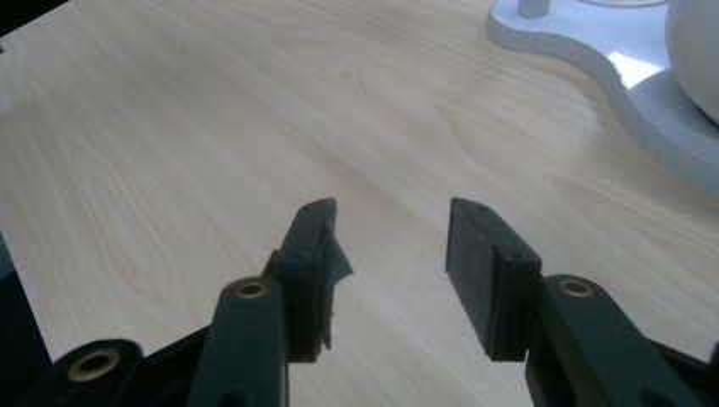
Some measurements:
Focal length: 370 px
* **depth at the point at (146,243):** 221 mm
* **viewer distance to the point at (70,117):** 300 mm
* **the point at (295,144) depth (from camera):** 243 mm
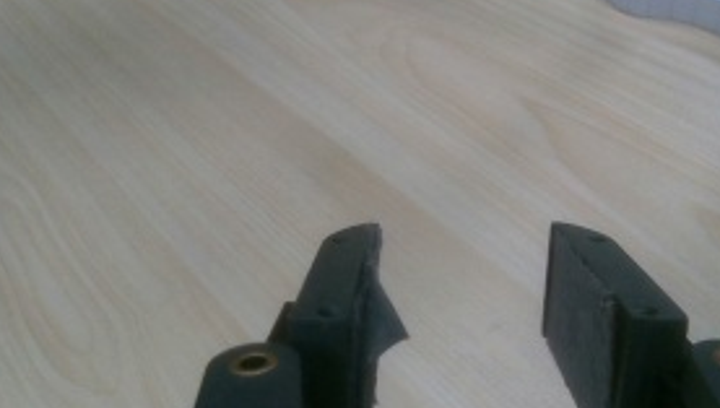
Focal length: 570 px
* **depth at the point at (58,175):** 279 mm
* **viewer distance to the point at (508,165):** 224 mm
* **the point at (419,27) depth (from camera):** 285 mm
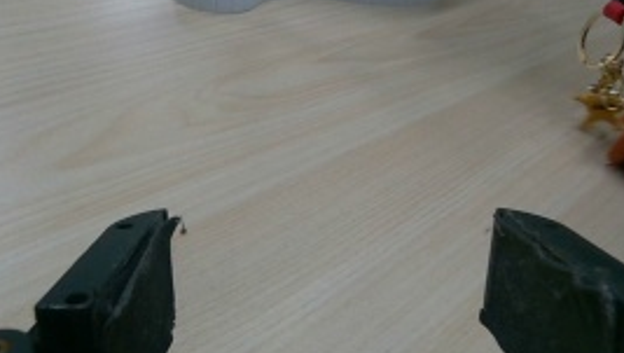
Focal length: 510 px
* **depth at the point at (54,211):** 171 mm
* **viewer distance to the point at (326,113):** 251 mm
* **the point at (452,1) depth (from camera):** 408 mm
